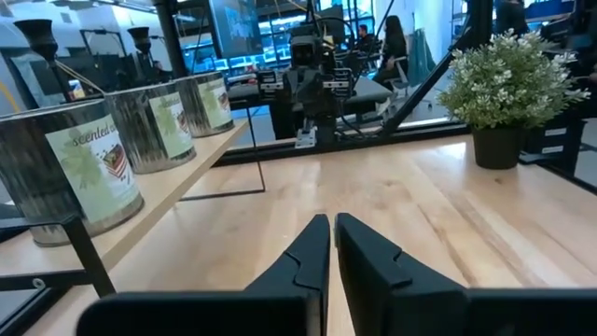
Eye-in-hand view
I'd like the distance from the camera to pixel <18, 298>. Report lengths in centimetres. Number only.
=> 38.2
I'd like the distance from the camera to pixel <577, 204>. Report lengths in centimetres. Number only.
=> 39.5
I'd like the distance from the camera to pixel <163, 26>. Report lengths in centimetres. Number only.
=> 103.5
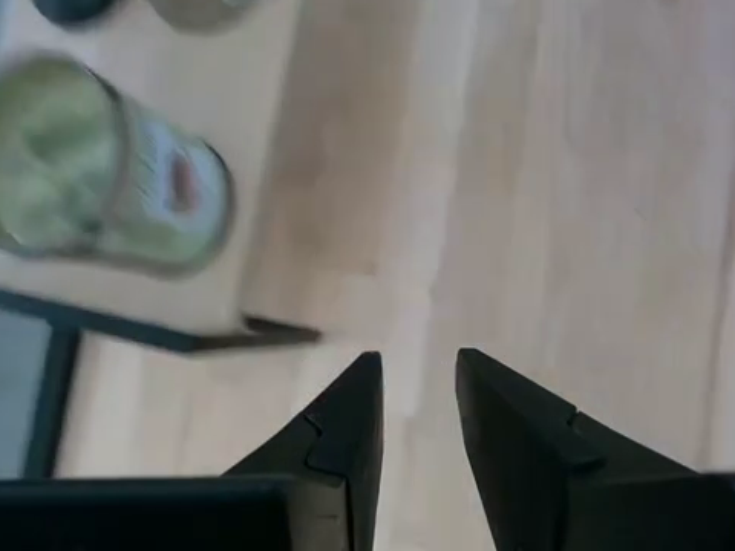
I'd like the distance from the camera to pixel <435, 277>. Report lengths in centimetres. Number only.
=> 37.6
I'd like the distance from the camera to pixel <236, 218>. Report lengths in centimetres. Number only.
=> 25.7
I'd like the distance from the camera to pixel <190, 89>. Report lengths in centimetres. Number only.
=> 27.1
